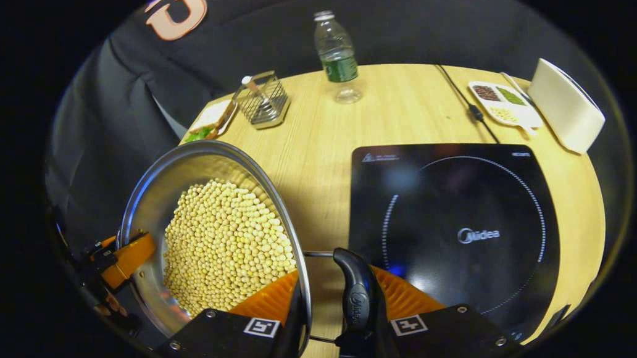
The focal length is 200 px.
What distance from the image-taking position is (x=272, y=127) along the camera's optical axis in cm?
39.1

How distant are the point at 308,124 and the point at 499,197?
33.1cm

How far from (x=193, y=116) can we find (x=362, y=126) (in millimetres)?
721

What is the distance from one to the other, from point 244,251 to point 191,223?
8.7cm

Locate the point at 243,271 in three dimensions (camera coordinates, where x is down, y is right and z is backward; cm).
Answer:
(9.9, -7.3, -15.9)

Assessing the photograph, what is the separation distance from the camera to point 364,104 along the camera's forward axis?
1.162ft

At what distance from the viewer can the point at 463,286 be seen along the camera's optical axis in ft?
0.37

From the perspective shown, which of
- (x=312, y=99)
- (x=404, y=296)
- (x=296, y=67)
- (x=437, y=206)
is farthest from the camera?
(x=296, y=67)

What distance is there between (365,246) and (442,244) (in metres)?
0.07

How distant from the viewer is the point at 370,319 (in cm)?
7.8

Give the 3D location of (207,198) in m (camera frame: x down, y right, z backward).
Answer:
(0.024, -0.129, -0.201)

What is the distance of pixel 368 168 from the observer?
211 mm

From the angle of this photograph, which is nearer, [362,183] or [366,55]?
[362,183]

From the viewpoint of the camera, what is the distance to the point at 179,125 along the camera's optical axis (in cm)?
64.3

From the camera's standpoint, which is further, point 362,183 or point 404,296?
point 362,183

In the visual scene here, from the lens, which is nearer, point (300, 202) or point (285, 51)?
point (300, 202)

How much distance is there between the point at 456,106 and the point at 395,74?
0.615 ft

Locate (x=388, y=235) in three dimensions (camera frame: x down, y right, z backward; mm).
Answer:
(58, 63, -164)

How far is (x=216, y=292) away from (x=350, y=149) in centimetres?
28.4

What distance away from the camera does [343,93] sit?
349 mm

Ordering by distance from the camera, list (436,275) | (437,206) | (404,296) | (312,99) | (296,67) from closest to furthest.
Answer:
(404,296) < (436,275) < (437,206) < (312,99) < (296,67)

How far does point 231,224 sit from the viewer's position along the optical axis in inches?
7.19

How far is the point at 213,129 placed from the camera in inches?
16.11
